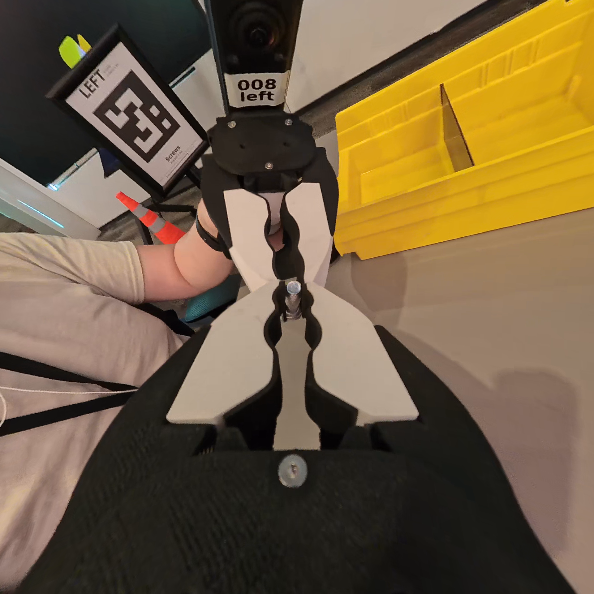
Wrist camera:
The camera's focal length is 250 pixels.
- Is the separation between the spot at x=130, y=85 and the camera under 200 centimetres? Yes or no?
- Yes.
